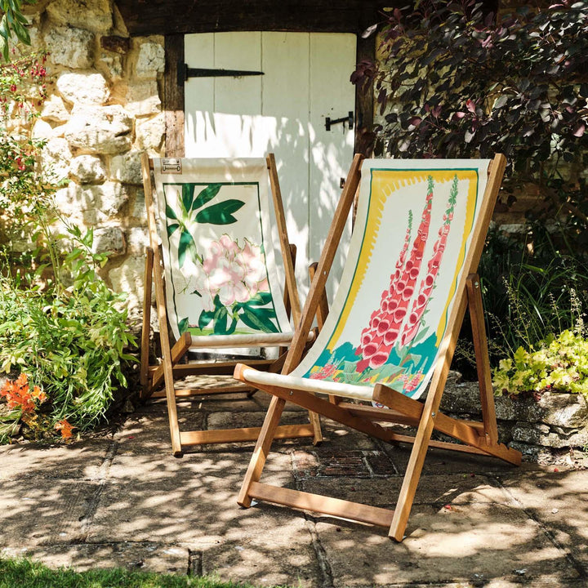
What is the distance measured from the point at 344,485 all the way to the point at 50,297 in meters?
2.31

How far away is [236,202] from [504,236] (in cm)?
161

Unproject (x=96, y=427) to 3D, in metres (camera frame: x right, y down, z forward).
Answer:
(-0.90, 0.61, 3.46)

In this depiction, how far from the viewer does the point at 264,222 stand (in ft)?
12.1

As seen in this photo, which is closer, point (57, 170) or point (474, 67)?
point (474, 67)

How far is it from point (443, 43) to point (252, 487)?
6.56ft

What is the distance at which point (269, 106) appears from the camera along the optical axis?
14.4ft

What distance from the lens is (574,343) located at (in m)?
3.13

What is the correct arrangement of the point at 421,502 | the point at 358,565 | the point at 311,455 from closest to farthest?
1. the point at 358,565
2. the point at 421,502
3. the point at 311,455

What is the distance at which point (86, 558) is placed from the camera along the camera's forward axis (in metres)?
2.18

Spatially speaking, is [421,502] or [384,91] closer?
[421,502]

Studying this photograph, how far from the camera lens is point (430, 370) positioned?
252 cm

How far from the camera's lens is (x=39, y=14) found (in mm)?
4297

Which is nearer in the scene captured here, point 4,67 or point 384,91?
point 384,91

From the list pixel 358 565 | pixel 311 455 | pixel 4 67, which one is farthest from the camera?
pixel 4 67

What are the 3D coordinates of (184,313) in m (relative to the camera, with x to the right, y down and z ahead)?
(-0.50, 0.09, 3.48)

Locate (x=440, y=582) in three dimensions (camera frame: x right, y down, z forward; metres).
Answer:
(0.40, 0.78, 2.06)

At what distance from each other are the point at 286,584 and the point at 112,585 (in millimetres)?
462

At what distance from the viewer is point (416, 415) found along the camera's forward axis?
8.00 feet

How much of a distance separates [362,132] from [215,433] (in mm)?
2069

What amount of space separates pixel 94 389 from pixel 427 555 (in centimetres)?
172

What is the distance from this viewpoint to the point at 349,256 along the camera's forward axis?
2.98 meters

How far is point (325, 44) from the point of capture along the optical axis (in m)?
4.33
